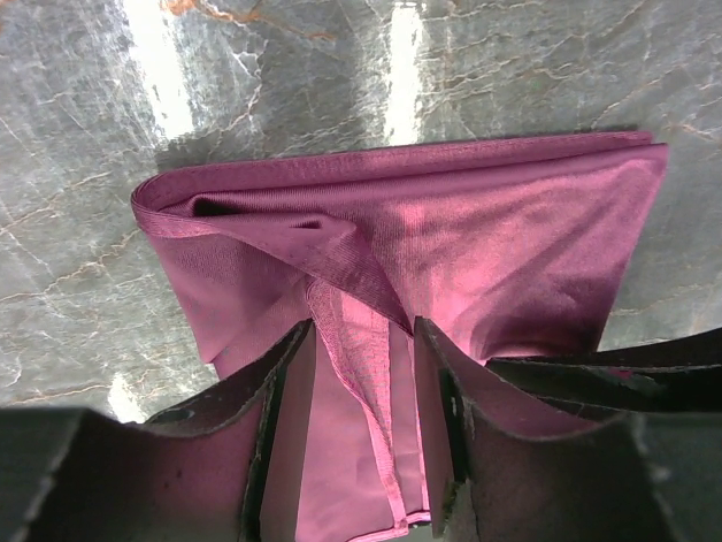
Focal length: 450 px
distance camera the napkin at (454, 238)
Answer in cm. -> 16.2
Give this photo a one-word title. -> Fabric
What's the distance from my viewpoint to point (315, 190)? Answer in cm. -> 14.4
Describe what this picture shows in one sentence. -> A dark gripper reaches over a partly folded, maroon-pink piece of fabric lying on a grey, veined, stone-like surface with bright light reflections.
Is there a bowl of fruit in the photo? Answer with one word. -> No
